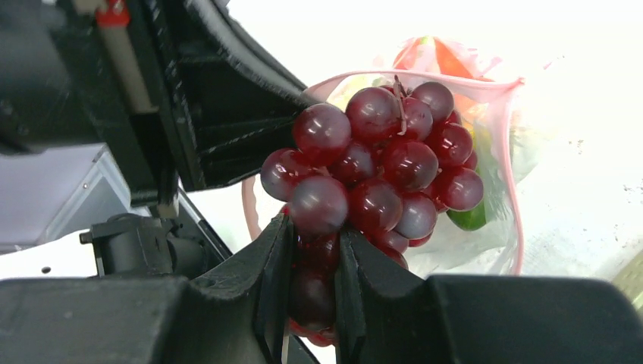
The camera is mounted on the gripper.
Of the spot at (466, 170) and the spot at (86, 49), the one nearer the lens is the spot at (86, 49).
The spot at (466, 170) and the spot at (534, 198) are 23.8 centimetres apart.
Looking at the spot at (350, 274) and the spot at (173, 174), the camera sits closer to the spot at (350, 274).
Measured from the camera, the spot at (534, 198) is 32.4 centimetres away.
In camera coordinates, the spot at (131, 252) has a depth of 32.7 centimetres.
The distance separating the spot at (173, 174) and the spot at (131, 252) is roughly 23.9 centimetres.
